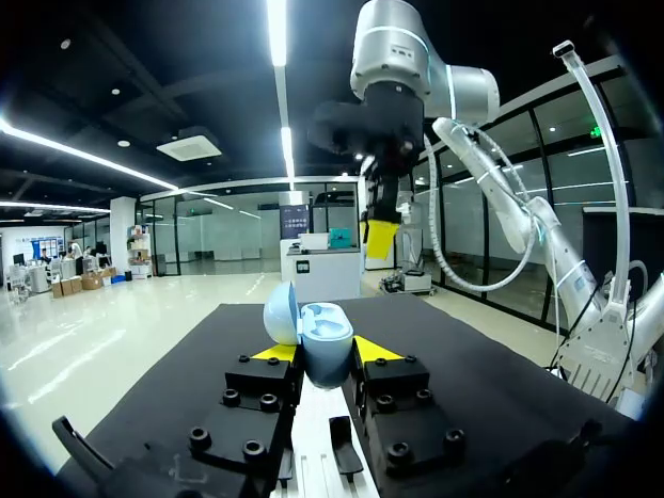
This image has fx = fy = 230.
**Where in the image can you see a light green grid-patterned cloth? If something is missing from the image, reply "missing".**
missing

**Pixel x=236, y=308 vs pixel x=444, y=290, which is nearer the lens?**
pixel x=236, y=308

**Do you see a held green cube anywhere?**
No.

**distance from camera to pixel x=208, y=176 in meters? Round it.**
4.8

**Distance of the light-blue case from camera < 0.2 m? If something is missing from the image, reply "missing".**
Yes.

